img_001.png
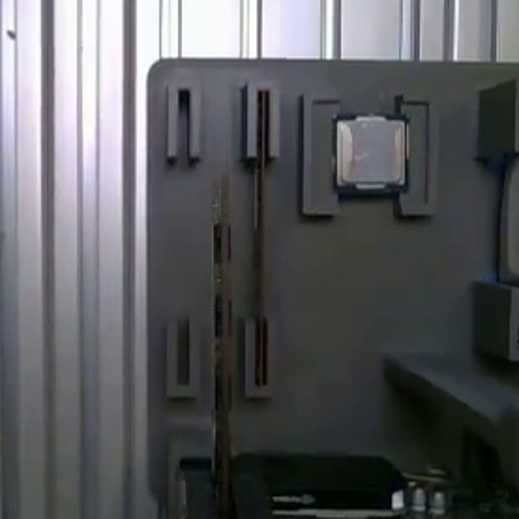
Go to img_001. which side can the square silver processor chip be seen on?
Right
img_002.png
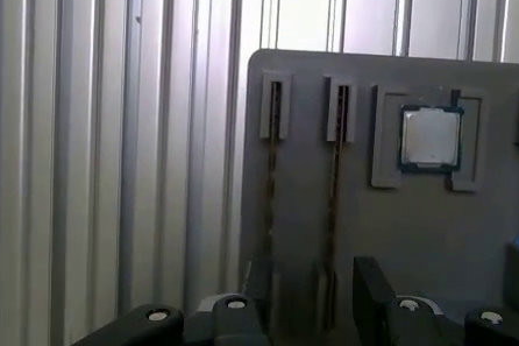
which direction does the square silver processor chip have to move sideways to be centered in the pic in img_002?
Left
